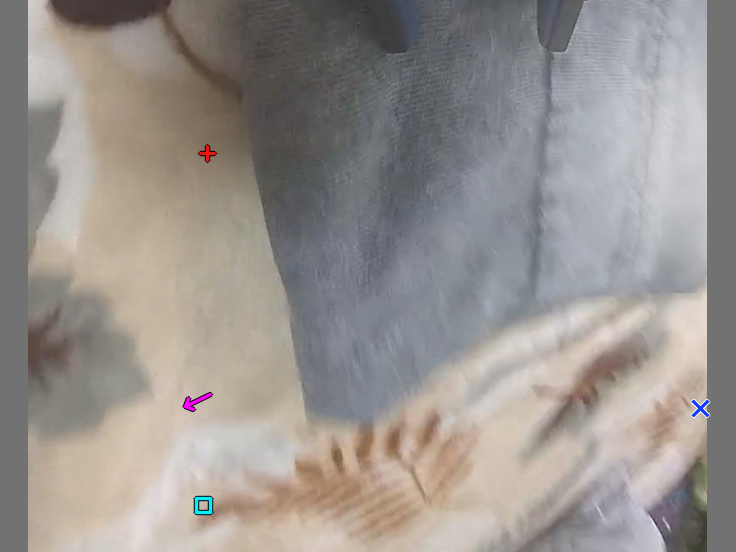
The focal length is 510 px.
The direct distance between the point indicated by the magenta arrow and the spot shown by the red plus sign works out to 8.8 cm.
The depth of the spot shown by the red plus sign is 12.7 cm.
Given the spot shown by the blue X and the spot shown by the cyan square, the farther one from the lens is the spot shown by the blue X.
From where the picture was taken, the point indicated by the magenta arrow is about 16.5 cm away.
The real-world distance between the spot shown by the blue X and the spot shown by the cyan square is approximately 59.4 cm.
